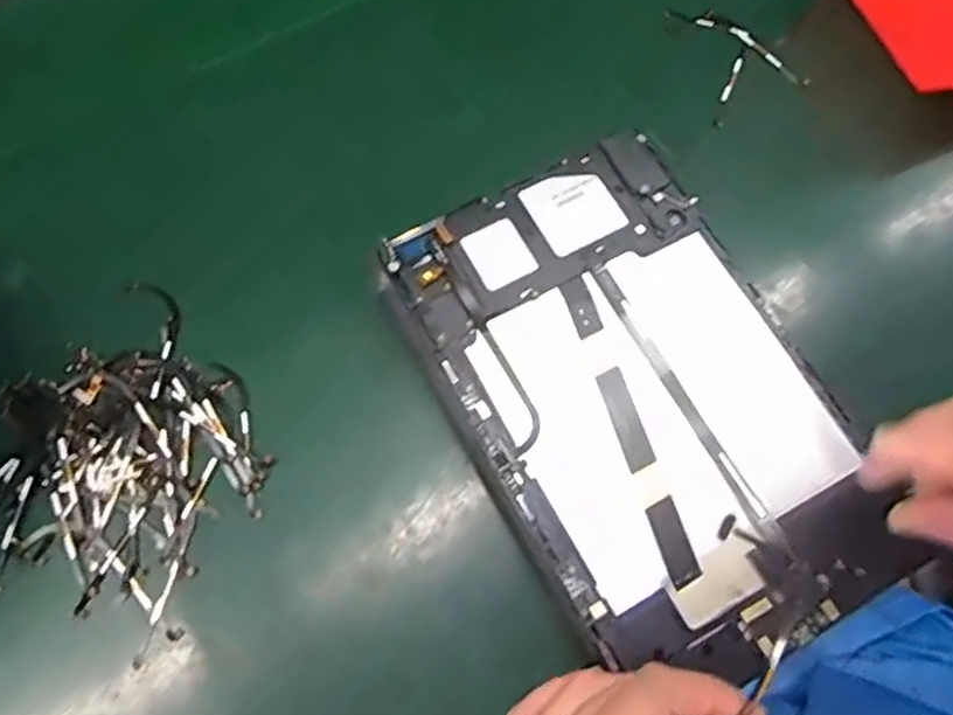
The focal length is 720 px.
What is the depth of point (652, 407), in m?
0.326
